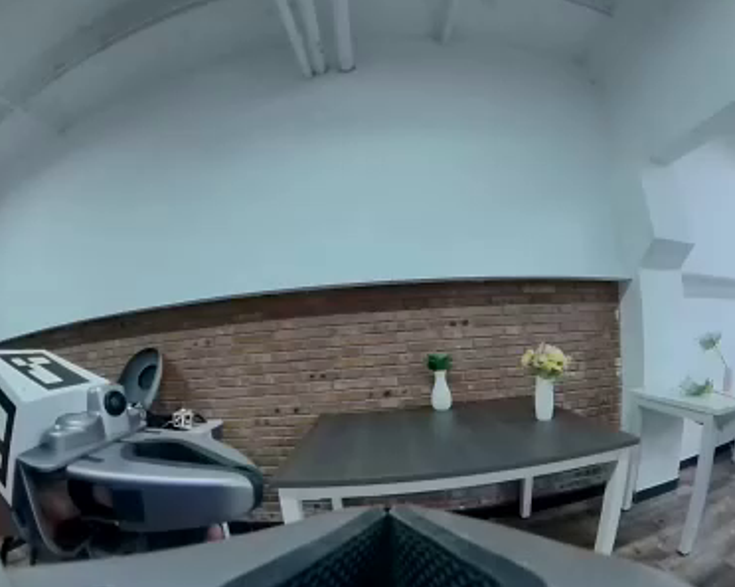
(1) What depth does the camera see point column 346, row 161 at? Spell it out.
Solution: one hundred sixty-two centimetres
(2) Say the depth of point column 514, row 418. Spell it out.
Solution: one hundred twelve centimetres
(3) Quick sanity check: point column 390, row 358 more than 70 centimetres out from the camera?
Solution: yes
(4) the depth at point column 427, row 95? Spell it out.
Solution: one hundred sixty-nine centimetres
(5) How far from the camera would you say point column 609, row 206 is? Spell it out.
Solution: one hundred fifty-three centimetres
